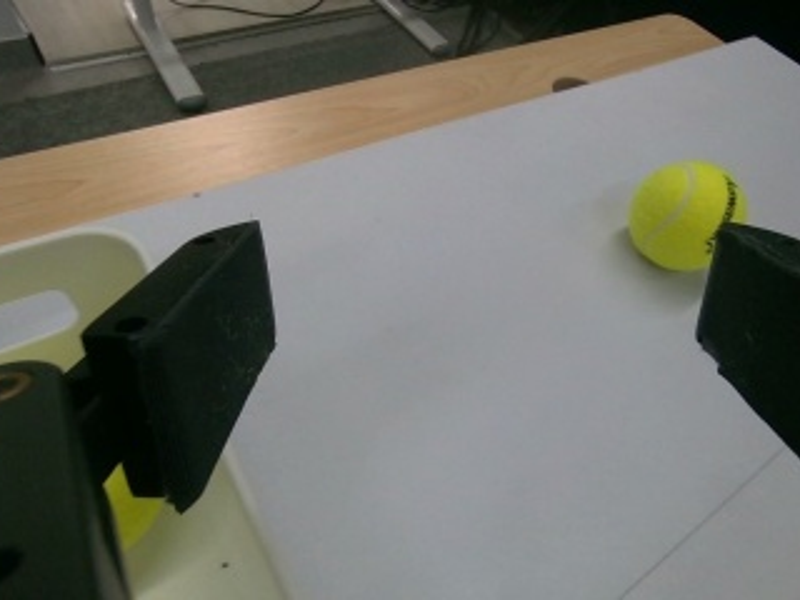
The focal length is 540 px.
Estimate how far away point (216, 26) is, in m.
1.677
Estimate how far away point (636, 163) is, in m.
0.414
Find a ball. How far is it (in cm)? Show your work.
Pixel: (686, 213)
Edges: (648, 258), (721, 166)
Size in pixels = sqrt((721 - 648)**2 + (258 - 166)**2) = 117 px
Physical size ~ 6.5 cm
Distance from the camera = focal length * physical size / size in pixels = 540 * 6.5 / 117 = 30.0 cm
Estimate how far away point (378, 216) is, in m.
0.338
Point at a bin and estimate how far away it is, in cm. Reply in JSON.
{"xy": [36, 313], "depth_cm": 26.1}
